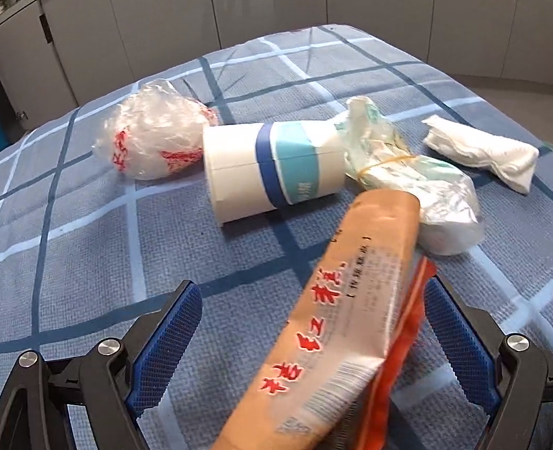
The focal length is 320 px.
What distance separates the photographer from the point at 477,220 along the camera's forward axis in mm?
148

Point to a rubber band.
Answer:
[393, 160]

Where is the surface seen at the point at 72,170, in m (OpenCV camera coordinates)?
(-0.227, -0.053, 0.294)

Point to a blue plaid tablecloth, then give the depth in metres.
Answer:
[57, 250], 0.227 metres

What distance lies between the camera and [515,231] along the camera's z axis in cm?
18.0

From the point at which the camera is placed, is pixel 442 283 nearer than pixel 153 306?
Yes

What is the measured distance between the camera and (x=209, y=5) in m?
0.96

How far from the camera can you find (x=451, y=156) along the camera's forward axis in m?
0.22

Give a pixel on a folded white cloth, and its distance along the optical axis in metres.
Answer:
(483,157), 0.209 metres

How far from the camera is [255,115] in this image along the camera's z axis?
11.80 inches

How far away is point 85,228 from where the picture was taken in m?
0.24

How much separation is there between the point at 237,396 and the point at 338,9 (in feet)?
3.99

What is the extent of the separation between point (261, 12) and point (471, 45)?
883 millimetres

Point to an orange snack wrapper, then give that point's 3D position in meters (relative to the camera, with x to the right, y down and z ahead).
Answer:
[329,332], at (0.024, 0.051, 0.143)

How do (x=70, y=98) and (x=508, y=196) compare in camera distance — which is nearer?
(x=508, y=196)

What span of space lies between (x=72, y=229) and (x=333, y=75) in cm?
32.2

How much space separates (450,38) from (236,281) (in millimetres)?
1329

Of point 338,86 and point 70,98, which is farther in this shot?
point 70,98

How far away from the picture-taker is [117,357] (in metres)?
0.07

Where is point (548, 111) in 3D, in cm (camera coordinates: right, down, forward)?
(127.7, -50.9, 101.4)

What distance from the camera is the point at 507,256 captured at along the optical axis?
0.556 feet
